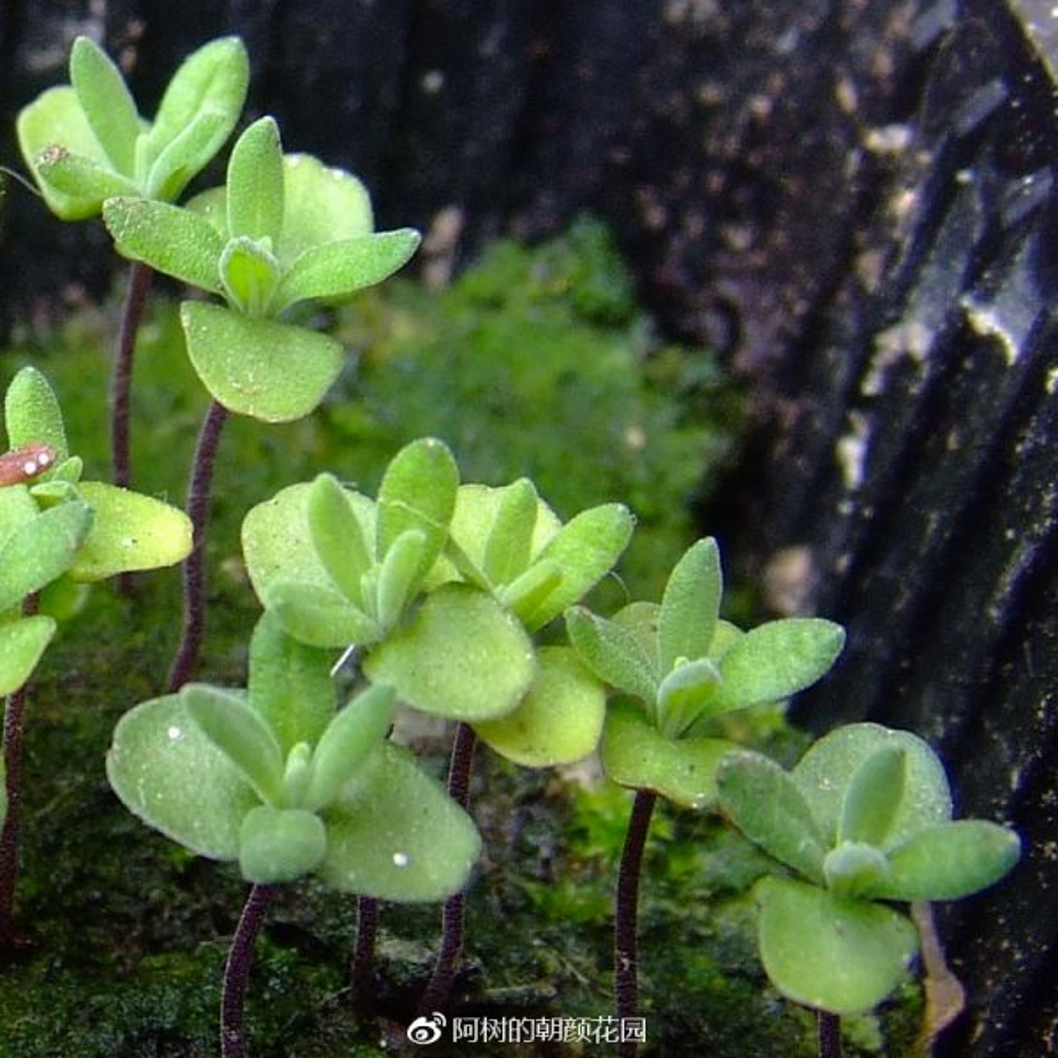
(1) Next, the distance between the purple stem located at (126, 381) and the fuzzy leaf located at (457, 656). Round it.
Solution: 4 cm.
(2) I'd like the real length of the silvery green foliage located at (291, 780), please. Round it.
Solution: 2 cm.
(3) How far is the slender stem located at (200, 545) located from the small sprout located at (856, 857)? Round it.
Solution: 5 cm.
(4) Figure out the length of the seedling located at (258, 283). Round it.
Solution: 3 cm.
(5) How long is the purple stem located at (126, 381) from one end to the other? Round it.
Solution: 2 cm.
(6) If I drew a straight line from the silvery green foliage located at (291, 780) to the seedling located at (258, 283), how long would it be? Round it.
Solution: 3 cm.
